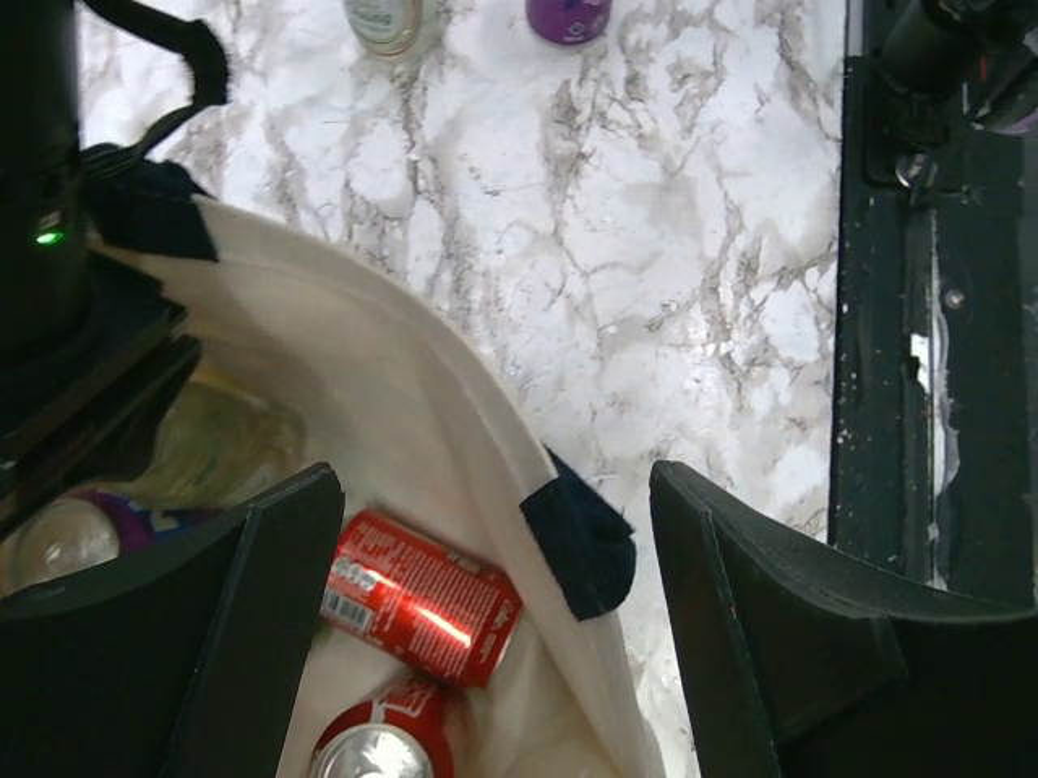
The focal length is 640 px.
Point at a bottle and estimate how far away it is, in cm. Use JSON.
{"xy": [398, 31], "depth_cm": 44.3}
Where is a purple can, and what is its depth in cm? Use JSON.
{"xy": [560, 28], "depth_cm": 46.4}
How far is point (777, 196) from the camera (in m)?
0.456
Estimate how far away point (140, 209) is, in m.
0.197
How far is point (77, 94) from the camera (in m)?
0.137
